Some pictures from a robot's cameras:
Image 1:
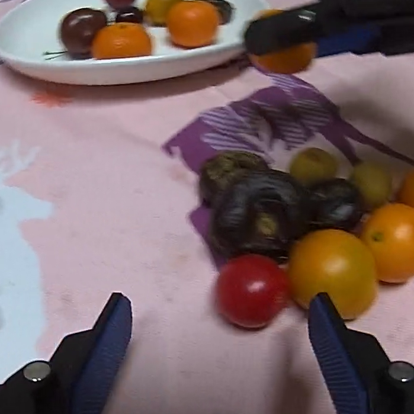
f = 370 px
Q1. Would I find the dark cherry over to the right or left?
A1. Left

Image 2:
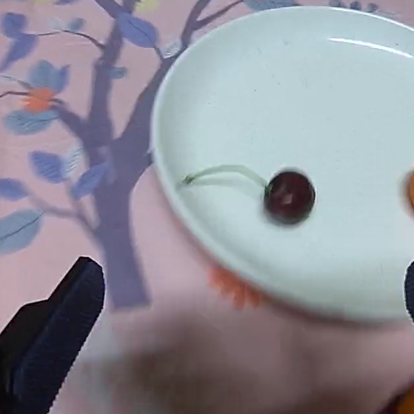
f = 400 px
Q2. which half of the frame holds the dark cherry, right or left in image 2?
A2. Right

